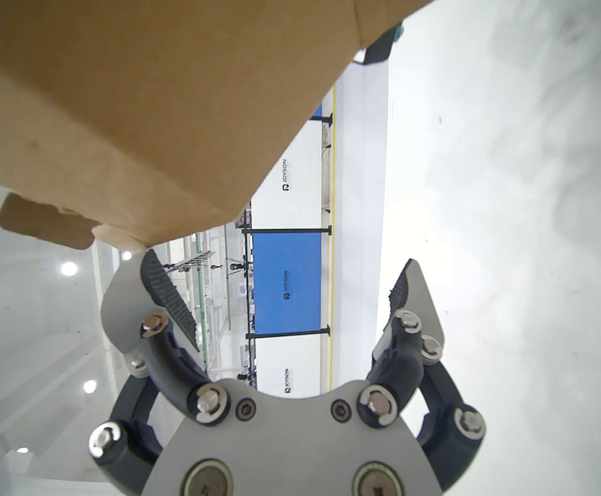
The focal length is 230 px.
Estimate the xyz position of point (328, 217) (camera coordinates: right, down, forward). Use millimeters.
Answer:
(484, -489, 3034)

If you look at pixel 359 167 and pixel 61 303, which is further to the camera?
pixel 61 303

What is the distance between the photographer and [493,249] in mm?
248

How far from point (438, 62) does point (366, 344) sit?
2060 millimetres

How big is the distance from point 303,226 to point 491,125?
275.0 cm

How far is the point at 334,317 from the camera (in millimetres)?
2834

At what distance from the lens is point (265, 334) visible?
9.730 ft

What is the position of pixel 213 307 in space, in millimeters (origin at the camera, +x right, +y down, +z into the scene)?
(-2034, 1382, 5752)

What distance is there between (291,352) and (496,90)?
3.164m

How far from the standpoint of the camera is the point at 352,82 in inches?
84.73

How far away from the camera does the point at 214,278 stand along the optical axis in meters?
5.840

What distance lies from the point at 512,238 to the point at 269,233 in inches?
108.26

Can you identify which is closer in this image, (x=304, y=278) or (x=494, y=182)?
(x=494, y=182)

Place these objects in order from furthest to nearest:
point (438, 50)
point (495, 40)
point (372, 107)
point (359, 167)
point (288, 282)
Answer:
point (288, 282)
point (359, 167)
point (372, 107)
point (438, 50)
point (495, 40)

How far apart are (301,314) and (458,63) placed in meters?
2.952

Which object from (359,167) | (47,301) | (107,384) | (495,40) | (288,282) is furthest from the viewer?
(107,384)

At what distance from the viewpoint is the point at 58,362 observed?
4072 millimetres

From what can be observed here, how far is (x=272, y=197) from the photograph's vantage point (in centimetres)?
287.6

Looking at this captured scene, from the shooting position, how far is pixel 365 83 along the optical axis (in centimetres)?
190.0

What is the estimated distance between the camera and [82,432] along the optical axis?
4.242 m

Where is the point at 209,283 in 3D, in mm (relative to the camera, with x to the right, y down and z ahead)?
(-2132, 755, 5763)

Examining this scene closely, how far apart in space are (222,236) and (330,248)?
4038 mm

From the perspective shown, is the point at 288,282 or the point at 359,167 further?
the point at 288,282
